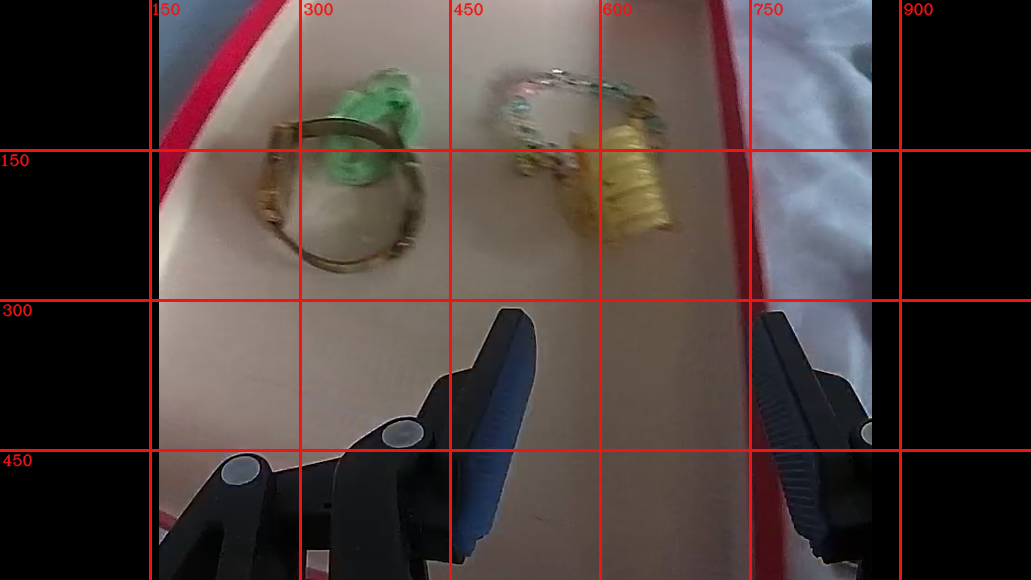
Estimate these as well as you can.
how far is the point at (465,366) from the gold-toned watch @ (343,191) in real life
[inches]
Around 3.1 inches.
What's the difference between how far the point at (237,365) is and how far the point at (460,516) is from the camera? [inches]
Approximately 3.7 inches.
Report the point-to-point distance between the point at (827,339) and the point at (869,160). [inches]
Somewhere around 3.9 inches.
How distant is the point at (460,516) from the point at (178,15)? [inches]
12.5 inches
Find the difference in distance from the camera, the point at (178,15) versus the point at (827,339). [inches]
3.2 inches more distance.
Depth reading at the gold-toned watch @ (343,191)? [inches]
The gold-toned watch @ (343,191) sits about 8.0 inches away.
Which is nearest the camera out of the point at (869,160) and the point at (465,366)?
The point at (465,366) is in front.
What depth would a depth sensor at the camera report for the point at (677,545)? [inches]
6.0 inches or so.
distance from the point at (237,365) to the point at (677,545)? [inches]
I get 5.7 inches.
